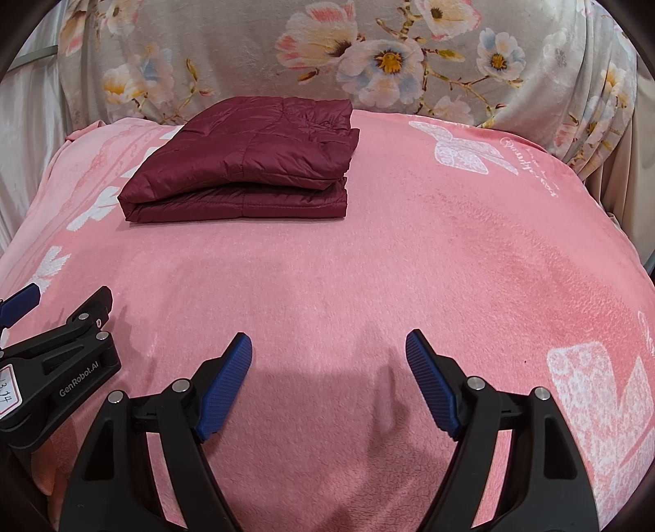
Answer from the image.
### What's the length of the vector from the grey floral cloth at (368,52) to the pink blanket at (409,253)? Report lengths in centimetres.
Approx. 51.1 cm.

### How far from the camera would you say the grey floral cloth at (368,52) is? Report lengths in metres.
Approx. 0.408 m.

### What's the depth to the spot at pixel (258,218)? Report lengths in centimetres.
Approx. 22.6 cm.

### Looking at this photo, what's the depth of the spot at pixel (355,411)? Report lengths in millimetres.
Approx. 110 mm.

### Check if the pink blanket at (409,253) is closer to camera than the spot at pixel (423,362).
No.

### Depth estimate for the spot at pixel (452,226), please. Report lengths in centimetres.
Approx. 22.9 cm.

